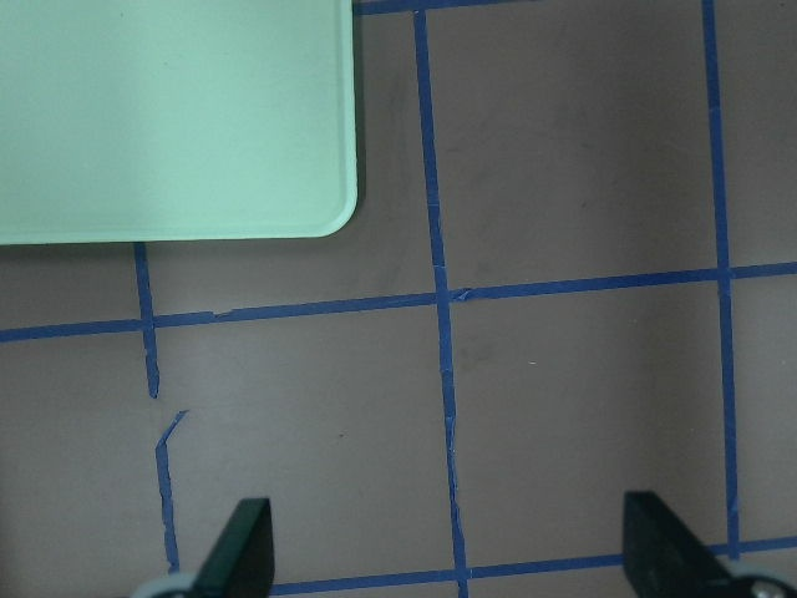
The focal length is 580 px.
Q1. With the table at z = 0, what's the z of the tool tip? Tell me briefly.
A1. I'd estimate 328 mm.

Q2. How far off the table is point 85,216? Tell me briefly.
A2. Its height is 0 mm.

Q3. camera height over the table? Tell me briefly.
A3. The camera is at 483 mm.

